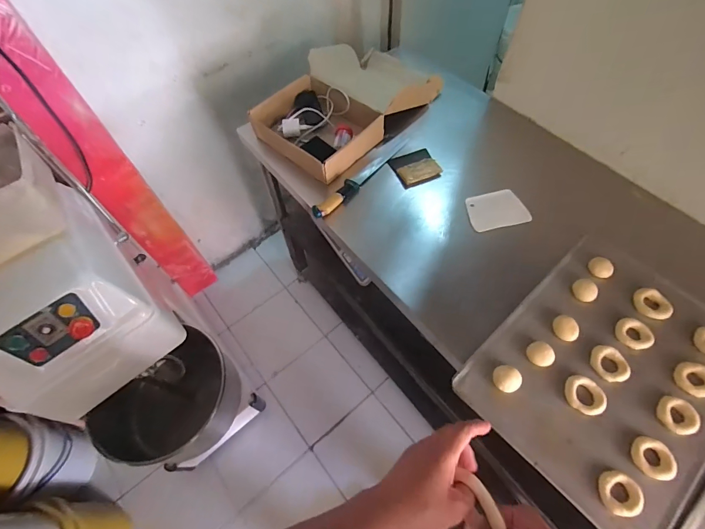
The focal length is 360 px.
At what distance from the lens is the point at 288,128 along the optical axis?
0.897 meters

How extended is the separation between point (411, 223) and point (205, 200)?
100.8 cm

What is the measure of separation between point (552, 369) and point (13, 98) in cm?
127.3

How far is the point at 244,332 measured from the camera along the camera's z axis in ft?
4.979

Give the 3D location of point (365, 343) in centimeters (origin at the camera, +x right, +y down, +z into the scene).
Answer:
(4.6, 29.0, 132.7)

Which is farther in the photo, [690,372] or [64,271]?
[64,271]

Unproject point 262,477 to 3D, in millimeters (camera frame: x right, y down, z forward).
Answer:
(-310, 733, 1245)

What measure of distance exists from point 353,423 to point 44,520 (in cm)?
90.8

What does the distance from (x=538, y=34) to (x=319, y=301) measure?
1.190m

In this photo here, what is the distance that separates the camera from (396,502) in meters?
0.391

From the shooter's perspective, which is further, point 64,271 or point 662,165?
point 662,165

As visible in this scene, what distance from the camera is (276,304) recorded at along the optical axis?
1.570 metres

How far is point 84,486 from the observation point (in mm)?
1187

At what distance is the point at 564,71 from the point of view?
101.0cm

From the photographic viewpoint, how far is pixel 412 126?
37.40 inches

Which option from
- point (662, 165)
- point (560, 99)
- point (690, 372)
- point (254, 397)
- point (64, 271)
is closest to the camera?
point (690, 372)

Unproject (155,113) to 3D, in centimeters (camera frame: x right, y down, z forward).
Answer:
(-58.1, -44.4, 106.7)

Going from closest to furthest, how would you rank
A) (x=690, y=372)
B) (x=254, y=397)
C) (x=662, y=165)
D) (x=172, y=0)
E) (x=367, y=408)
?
(x=690, y=372)
(x=662, y=165)
(x=172, y=0)
(x=254, y=397)
(x=367, y=408)

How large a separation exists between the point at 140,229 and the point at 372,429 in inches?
42.80

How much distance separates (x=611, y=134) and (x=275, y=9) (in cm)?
97.4

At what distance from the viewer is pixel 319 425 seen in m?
1.343

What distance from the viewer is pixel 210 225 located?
1557 mm

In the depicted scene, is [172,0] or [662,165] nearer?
[662,165]
